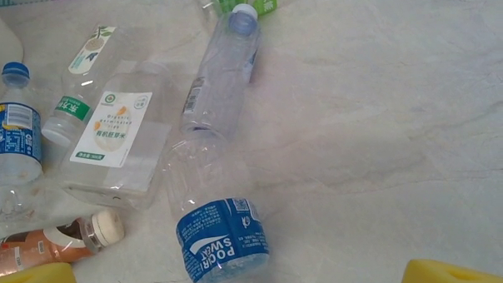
Which of the white label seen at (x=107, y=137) and the blue-labelled bottle seen at (x=221, y=233) is the more distant one from the gripper's fingertips?
The white label.
right or left: where does the blue-labelled bottle seen at (x=221, y=233) have to go to get to the small bottle seen at (x=6, y=189)?
Left.
Is the white label down or up from the small bottle seen at (x=6, y=189), going by the image?
Up.
Would the gripper fingertips undershoot the small bottle seen at (x=6, y=189) given a forward move of 10 cm? (Y/N)
Y.
